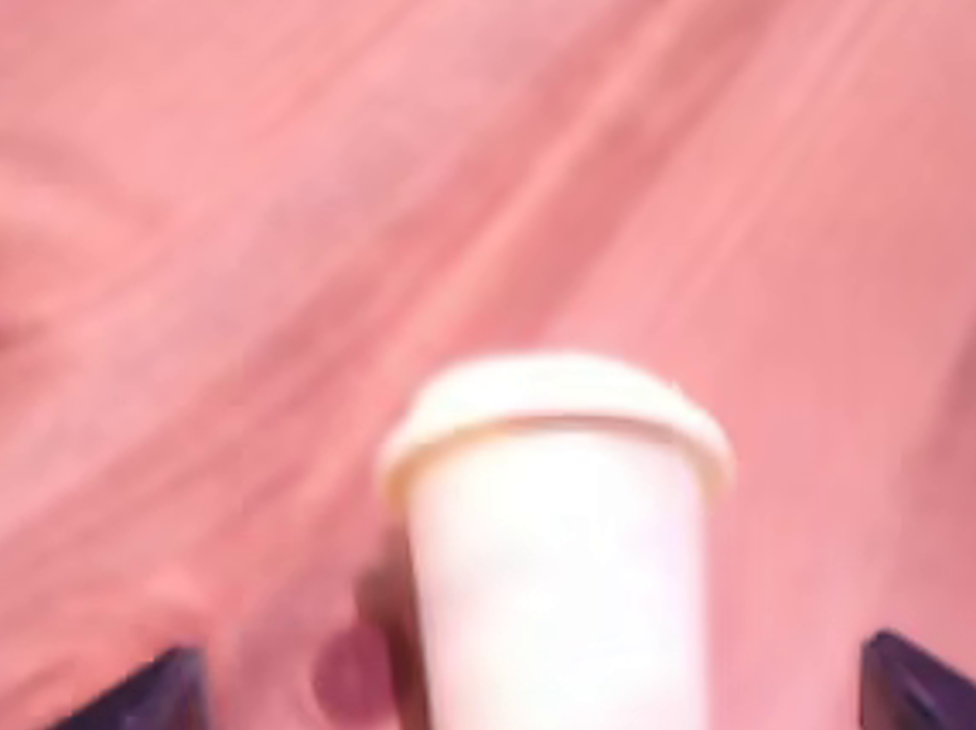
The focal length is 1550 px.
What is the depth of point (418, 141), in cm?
22.0
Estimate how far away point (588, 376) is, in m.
0.149
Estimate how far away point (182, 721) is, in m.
0.124
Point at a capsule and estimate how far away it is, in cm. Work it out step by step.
Position in the image: (554, 602)
Edge pixels: (418, 608), (708, 608)
Span in the image = 708 − 418 = 290 px
Actual span ≈ 2.8 cm
Distance = focal length × actual span ÷ span in the image = 1550 × 2.8 ÷ 290 = 15.0 cm
